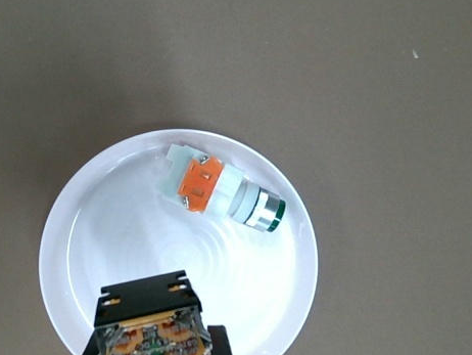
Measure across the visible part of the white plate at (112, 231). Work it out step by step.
True size ≈ 18.3 cm
Opposite edges: (42, 239), (316, 252)
Size in pixels = √((316 - 42)² + (252 - 239)²) = 274 px
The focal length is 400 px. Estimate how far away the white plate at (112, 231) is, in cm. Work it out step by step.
Distance = focal length × true size / size in pixels = 400 × 18.3 / 274 = 26.7 cm
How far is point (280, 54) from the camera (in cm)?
26.6
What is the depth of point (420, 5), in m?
0.266
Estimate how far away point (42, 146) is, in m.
0.267
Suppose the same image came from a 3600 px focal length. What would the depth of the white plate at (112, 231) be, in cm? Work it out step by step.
Distance = focal length × true size / size in pixels = 3600 × 18.3 / 274 = 240.4 cm
